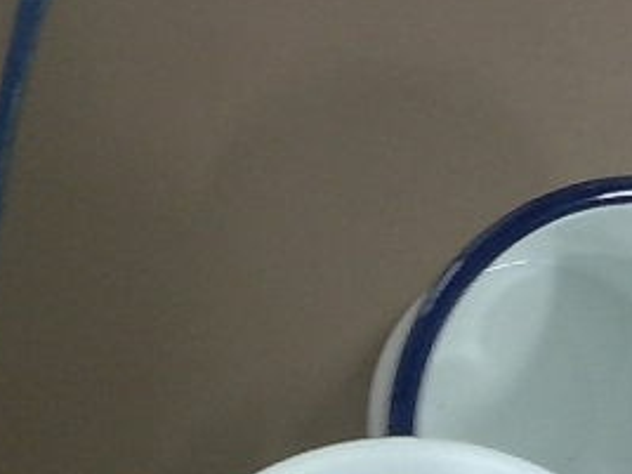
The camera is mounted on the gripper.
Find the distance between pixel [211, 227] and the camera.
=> 33.1 cm
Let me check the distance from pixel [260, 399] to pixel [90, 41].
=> 12.0 cm
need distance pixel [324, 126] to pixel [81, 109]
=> 7.4 cm
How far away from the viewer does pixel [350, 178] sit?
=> 33.5 cm
